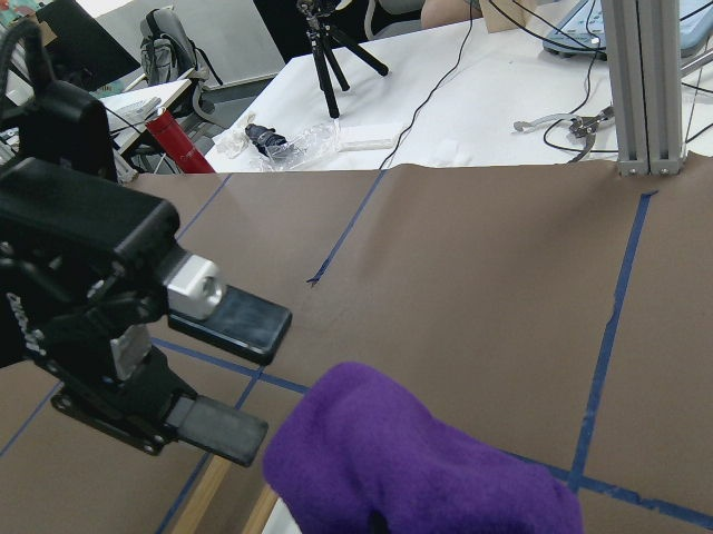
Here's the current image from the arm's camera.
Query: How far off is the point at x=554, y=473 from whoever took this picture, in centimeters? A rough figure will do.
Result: 45 centimeters, roughly.
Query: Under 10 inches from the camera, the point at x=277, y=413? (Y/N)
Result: N
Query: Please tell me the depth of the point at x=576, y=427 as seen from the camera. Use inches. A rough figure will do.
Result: About 18 inches.
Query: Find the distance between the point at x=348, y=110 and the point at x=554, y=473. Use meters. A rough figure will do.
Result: roughly 1.04 meters
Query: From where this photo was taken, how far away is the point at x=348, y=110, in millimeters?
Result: It's about 1290 millimeters away.
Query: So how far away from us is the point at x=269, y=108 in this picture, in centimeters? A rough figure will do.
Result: Somewhere near 152 centimeters.
